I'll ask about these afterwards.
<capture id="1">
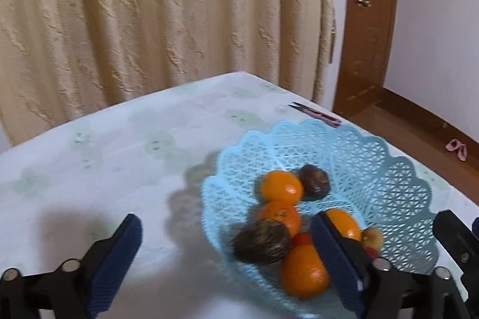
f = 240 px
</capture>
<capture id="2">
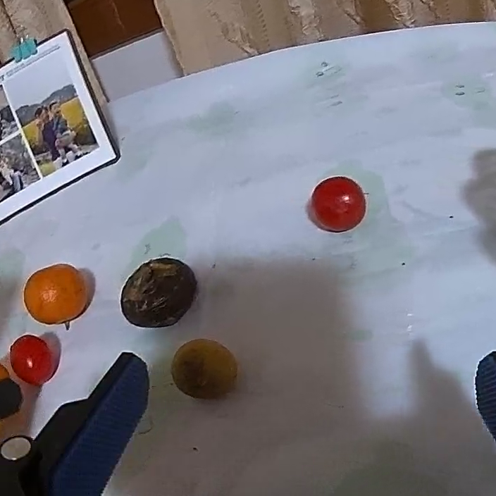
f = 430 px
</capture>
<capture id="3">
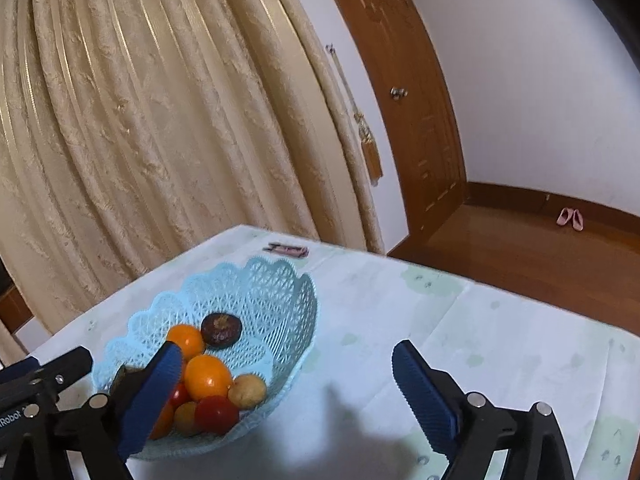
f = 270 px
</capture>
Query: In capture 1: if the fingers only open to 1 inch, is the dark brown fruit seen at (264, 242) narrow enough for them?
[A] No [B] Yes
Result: A
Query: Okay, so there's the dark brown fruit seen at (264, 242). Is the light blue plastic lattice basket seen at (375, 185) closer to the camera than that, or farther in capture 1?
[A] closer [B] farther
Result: B
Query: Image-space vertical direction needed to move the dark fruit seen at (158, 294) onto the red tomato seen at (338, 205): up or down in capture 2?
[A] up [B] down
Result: A
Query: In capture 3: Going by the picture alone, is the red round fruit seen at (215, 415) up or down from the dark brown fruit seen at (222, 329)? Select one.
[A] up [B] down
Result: B
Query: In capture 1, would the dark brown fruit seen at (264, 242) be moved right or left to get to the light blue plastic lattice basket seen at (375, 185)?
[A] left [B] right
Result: B
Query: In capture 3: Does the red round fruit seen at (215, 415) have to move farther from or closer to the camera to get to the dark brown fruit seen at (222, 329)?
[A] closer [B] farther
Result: B
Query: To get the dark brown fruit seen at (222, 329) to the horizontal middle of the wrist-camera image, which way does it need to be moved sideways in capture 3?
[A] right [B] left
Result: A
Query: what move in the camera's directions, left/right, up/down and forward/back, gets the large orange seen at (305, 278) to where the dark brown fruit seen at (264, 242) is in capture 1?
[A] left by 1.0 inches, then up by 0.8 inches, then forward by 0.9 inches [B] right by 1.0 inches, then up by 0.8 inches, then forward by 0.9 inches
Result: A
